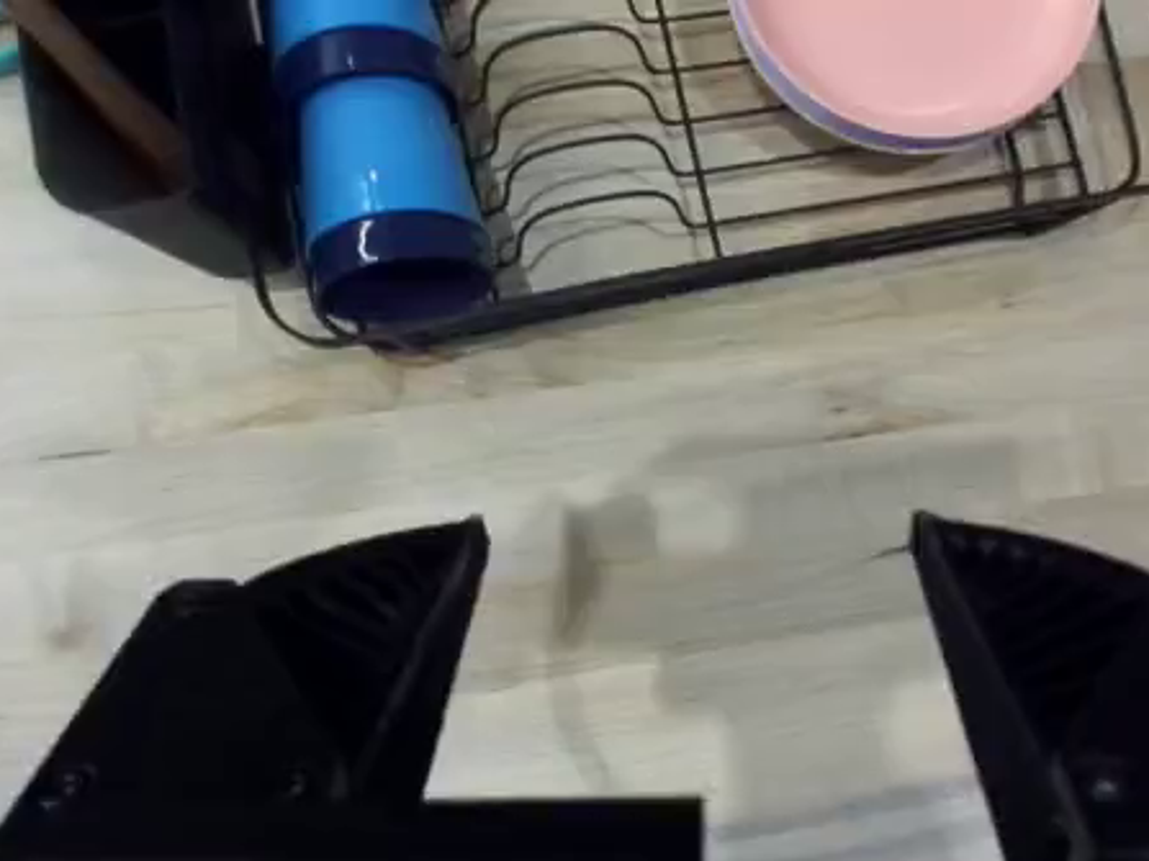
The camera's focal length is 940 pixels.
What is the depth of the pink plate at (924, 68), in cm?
43.1
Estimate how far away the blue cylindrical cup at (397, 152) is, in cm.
37.8
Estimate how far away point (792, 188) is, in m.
0.478
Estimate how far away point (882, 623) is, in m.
0.457
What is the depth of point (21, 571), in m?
0.432
